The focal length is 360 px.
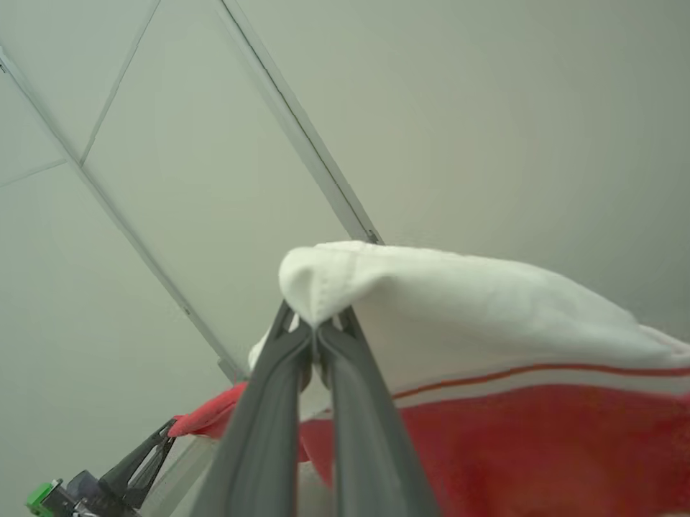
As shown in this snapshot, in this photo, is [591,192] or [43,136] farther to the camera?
[43,136]

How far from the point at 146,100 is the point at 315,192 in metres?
0.451

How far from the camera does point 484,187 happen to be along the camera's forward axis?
22.28 inches

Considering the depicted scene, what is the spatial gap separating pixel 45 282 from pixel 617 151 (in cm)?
126.4

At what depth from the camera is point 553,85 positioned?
0.470 meters

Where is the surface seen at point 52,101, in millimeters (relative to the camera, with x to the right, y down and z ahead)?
(-799, -434, 870)

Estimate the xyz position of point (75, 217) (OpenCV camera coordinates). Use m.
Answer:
(-0.798, -0.121, 0.965)

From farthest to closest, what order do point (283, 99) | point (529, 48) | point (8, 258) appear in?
point (8, 258), point (283, 99), point (529, 48)

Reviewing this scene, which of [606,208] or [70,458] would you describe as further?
[70,458]

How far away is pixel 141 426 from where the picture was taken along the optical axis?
3.210 ft

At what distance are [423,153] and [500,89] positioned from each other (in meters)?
0.132

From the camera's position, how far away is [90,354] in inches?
36.75

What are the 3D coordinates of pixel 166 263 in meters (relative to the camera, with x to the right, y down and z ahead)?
(-0.531, 0.017, 1.010)

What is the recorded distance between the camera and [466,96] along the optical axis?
516 millimetres

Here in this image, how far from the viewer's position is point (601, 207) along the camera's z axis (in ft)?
1.693

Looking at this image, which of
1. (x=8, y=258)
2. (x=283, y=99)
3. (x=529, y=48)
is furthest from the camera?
(x=8, y=258)

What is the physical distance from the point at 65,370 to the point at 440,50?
114.9cm

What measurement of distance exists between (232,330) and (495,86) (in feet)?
2.798

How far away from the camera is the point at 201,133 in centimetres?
72.8

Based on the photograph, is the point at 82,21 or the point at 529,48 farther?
the point at 82,21

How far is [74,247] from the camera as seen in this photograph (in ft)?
3.121

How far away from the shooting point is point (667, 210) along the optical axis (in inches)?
19.11

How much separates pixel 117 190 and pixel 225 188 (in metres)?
0.413
